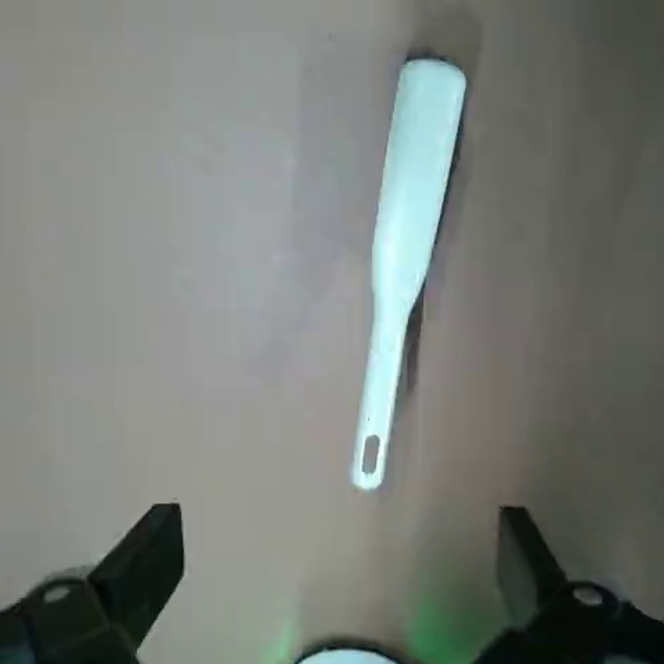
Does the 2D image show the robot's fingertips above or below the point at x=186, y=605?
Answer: above
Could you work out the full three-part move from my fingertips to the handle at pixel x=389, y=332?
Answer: 1.7 centimeters right; 2.7 centimeters up; 22.8 centimeters forward
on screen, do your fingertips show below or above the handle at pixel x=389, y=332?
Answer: below
